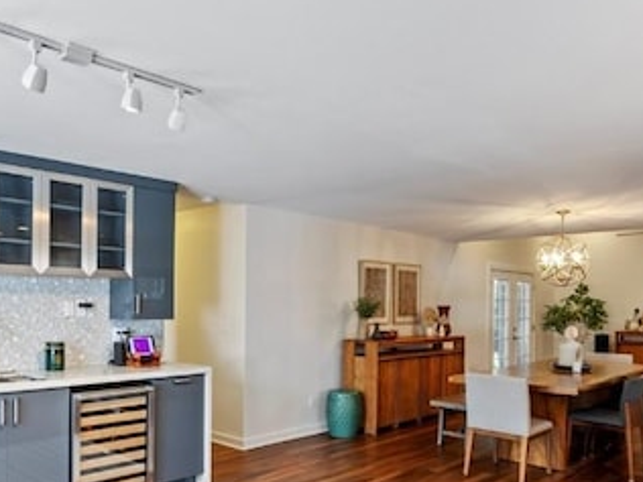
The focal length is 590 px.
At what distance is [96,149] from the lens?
3.45 m

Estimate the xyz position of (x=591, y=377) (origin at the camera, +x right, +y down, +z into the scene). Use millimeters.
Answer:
(2303, 1211, 5357)

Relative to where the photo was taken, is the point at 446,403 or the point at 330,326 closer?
the point at 446,403

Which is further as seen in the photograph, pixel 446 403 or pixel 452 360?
pixel 452 360

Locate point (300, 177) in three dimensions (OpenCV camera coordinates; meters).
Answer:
(-0.17, -0.43, 4.32)

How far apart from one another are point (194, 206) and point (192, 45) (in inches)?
139

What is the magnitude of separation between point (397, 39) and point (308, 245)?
12.8 ft

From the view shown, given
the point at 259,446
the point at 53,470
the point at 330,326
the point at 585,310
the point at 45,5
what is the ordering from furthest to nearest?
the point at 585,310 > the point at 330,326 > the point at 259,446 > the point at 53,470 > the point at 45,5

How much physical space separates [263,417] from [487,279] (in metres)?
4.75

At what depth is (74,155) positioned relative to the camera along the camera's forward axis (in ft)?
11.7

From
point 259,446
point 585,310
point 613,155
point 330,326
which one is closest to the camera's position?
point 613,155

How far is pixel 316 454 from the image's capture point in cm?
506

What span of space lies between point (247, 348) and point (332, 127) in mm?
2717

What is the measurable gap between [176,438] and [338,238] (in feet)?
10.1

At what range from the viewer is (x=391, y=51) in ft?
7.52

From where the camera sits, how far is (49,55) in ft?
7.27

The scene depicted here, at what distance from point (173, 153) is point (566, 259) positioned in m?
3.87

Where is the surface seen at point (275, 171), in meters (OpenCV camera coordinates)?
(-0.33, -0.46, 4.12)

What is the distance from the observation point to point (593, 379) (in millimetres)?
5182

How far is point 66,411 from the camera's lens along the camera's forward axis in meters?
3.28

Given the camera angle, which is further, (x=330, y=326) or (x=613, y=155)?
(x=330, y=326)

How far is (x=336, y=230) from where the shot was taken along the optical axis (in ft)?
20.8

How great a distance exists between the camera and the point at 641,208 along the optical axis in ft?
18.5
